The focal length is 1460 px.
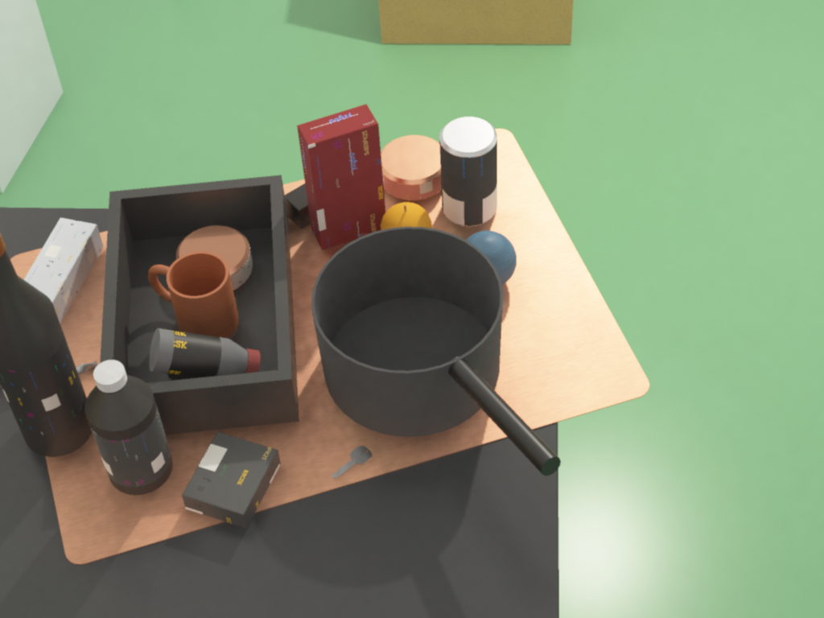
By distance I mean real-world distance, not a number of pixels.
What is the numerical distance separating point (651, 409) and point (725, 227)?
464 millimetres

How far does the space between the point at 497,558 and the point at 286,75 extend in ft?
6.165

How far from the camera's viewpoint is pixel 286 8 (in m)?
3.280

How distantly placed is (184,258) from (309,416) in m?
0.225

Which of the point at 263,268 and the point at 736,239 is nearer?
the point at 263,268

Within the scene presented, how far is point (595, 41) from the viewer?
10.376ft

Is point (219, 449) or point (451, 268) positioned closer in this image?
point (219, 449)

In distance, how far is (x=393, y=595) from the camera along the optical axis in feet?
4.685

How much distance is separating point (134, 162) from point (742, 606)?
1498 mm

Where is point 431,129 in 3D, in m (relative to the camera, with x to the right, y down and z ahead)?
(0.041, -0.370, 3.008)

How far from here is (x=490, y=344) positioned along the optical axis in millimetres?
1497

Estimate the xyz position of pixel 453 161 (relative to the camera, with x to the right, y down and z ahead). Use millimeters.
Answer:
(47, -167, 1656)

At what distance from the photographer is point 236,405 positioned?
1.533 metres

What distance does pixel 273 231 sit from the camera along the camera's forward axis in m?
1.643

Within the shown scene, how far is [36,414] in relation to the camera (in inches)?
58.62

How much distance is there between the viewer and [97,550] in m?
1.473

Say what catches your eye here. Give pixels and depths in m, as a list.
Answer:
- can [468, 170]: 1.661 m
- box [343, 175]: 1.646 m

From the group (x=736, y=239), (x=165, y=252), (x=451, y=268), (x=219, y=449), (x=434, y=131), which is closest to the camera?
(x=219, y=449)
